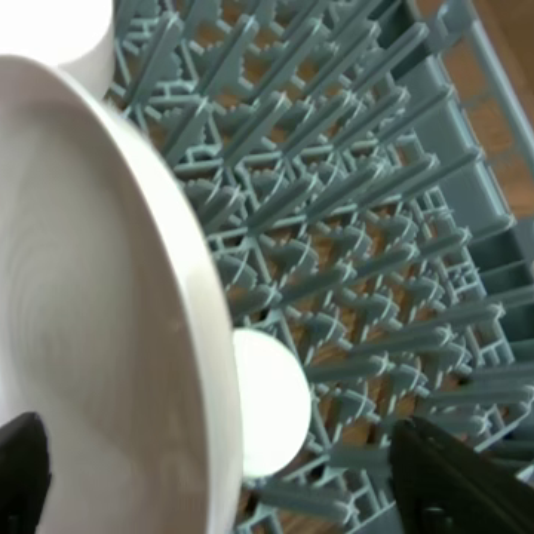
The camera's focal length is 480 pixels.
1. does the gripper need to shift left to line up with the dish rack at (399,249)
no
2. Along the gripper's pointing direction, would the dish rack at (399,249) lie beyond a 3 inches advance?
yes
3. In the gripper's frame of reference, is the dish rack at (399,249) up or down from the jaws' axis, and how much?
down 1.6 inches
